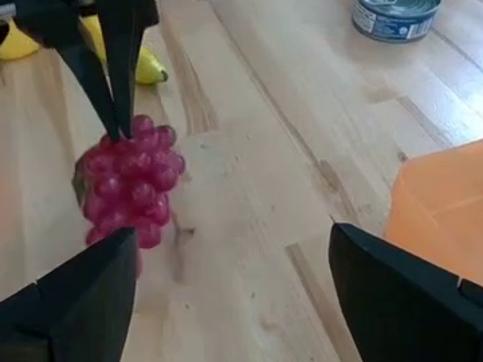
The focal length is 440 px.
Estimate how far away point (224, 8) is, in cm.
51.6
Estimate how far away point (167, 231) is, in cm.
32.2
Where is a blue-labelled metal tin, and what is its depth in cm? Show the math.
Location: (399, 2)
Endpoints: (358, 1), (433, 15)
Apparent span = √((433 - 358)² + (15 - 1)²) = 76 px
True span ≈ 7.6 cm
Depth = focal length × true span / apparent span = 440 × 7.6 / 76 = 44.0 cm
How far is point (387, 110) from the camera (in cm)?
39.5
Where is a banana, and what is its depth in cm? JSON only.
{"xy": [152, 73], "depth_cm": 41.5}
